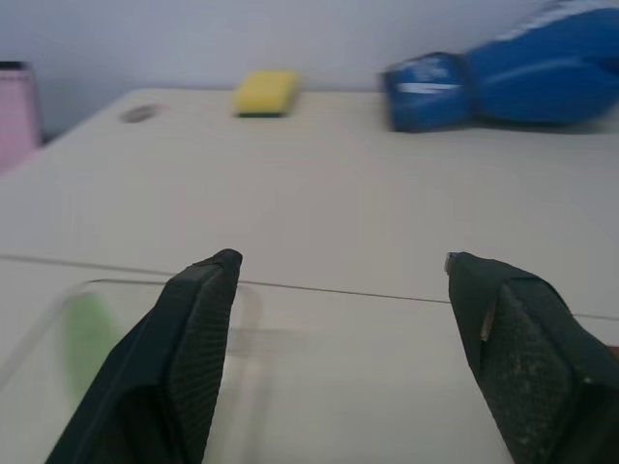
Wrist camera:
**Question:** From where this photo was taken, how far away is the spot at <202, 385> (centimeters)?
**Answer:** 7.1

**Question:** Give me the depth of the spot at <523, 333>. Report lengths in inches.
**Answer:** 2.6

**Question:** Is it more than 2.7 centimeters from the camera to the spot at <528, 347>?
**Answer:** yes

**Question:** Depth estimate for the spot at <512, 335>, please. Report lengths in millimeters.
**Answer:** 69

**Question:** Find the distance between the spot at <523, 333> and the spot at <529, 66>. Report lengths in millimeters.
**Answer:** 428

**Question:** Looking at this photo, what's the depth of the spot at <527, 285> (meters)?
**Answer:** 0.071

